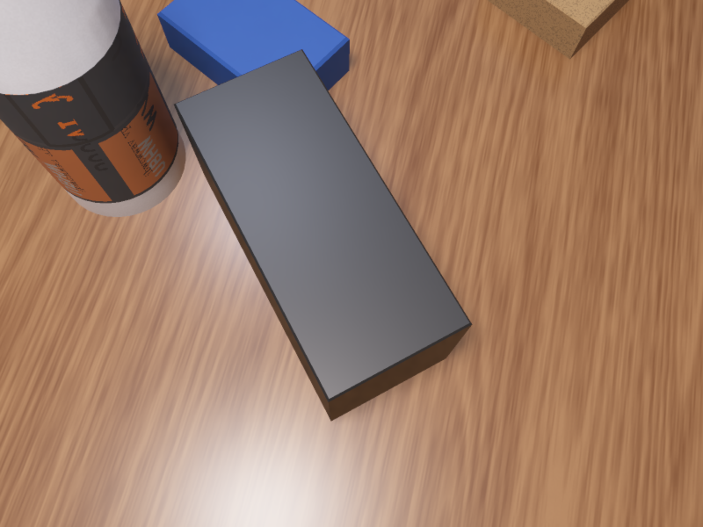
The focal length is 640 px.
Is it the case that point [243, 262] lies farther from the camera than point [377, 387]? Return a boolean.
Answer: True
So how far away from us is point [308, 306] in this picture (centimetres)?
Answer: 22.1
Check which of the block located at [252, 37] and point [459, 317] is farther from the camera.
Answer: block located at [252, 37]
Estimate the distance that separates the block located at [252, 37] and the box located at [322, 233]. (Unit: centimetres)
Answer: 12.4
